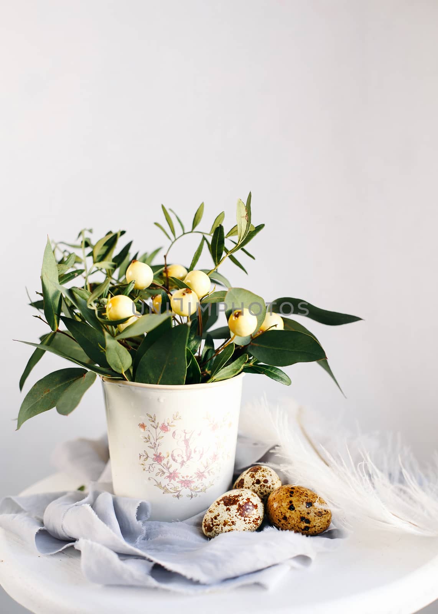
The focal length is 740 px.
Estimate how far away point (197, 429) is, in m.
0.381
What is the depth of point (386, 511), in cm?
37.1
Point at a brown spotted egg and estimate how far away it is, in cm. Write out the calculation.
Location: (298, 510)
Opposite edges: (267, 500), (330, 521)
Span in pixels = sqrt((330 - 267)**2 + (521 - 500)**2) = 66 px
Real span ~ 3.4 cm
Distance from the camera = focal length * real span / span in pixels = 740 * 3.4 / 66 = 38.1 cm
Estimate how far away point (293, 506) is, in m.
0.377
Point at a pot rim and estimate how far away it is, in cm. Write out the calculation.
Location: (171, 386)
Opposite edges: (104, 382), (243, 375)
Span in pixels = sqrt((243 - 104)**2 + (382 - 375)**2) = 139 px
Real span ~ 7.0 cm
Distance from the camera = focal length * real span / span in pixels = 740 * 7.0 / 139 = 37.3 cm
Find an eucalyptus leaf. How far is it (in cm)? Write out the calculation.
Location: (71, 358)
Opposite edges: (17, 339), (114, 376)
Span in pixels = sqrt((114 - 17)**2 + (376 - 339)**2) = 104 px
Real span ~ 5.1 cm
Distance from the camera = focal length * real span / span in pixels = 740 * 5.1 / 104 = 36.3 cm
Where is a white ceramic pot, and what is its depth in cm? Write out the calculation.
Location: (173, 443)
Opposite edges: (162, 386), (186, 517)
Span in pixels = sqrt((186 - 162)**2 + (517 - 386)**2) = 133 px
Real span ~ 6.9 cm
Distance from the camera = focal length * real span / span in pixels = 740 * 6.9 / 133 = 38.4 cm
